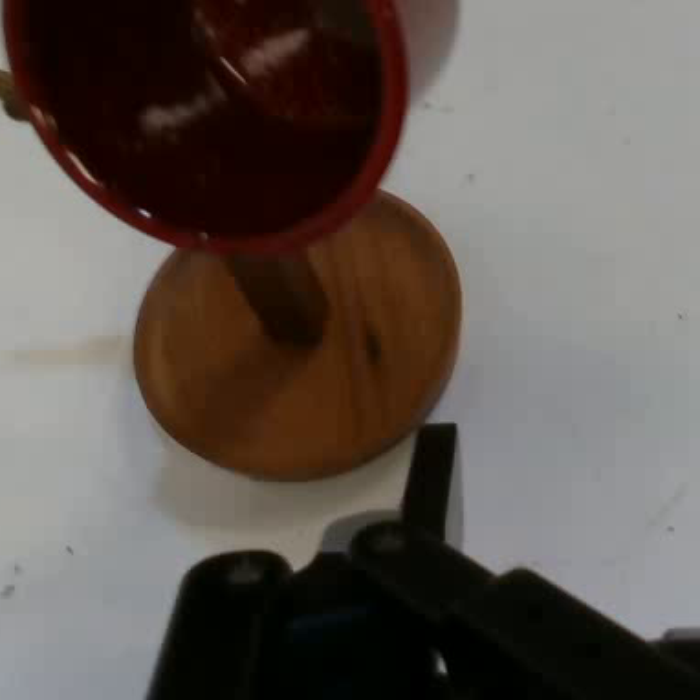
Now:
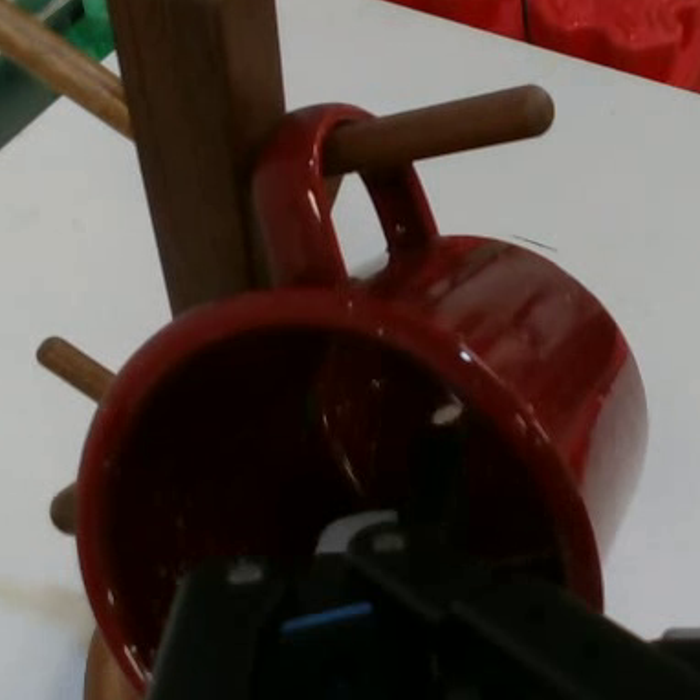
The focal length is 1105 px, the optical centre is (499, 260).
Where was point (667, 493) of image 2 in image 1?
[575, 112]
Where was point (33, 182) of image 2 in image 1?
out of view
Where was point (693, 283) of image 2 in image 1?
out of view
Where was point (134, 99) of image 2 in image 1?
out of view
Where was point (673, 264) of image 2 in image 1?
out of view
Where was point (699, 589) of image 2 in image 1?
[618, 172]
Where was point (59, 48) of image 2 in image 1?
out of view
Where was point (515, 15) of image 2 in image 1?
out of view
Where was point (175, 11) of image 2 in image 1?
out of view
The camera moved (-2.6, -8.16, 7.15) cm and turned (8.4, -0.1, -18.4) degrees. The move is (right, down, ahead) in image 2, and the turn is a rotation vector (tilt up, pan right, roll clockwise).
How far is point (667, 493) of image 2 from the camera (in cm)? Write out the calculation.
Match in image 1: (575, 112)
Lens distortion: small
Corrected for the turn = (575, 112) rotated by (-8.4, 0.1, 18.4) degrees = (593, 304)
Disparity in y = 304 - 493 = -189 px
Pixels from centre = 304 - 260 = 44 px
Depth = (focal length · move down - pixels from centre · move ahead) / disparity = (1105 · (-8.16) - 44 · 7.15) / (-189) = (-9016.8 - 314.6) / (-189) = -9331.4 / (-189) = 49.4 cm
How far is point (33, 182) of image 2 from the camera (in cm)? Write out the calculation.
Match in image 1: out of view, so can't triangulate
Estimated depth ≈ 60.9 cm
